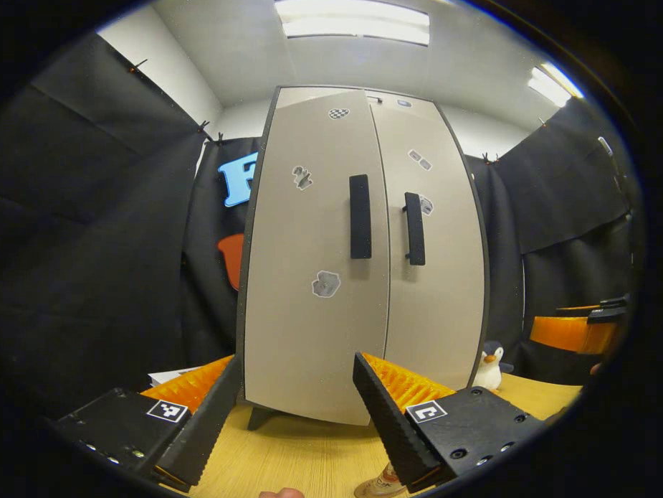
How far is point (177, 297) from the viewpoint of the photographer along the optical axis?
0.758 m

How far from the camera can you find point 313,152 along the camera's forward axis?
41.6 cm

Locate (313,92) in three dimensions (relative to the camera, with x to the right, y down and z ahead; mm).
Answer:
(-32, -539, 541)

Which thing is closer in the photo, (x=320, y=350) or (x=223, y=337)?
(x=320, y=350)

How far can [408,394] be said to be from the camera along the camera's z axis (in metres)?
0.089

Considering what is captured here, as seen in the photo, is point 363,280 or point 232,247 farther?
point 232,247

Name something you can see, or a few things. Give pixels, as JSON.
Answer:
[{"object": "bottle", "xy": [380, 485]}, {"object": "desk", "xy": [301, 467]}]

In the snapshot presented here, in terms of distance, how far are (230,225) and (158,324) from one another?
0.558 meters

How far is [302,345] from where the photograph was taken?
0.332 meters

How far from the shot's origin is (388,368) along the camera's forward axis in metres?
0.121

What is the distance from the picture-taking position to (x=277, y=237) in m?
0.385

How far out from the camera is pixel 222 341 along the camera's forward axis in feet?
2.587

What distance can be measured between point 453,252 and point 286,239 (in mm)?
315

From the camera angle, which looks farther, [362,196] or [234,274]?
[234,274]

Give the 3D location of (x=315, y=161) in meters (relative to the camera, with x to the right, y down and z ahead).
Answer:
(-0.027, -0.191, 0.409)

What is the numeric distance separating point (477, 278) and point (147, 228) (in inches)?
38.42

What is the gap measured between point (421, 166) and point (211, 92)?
210.1cm

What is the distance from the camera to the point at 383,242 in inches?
13.46
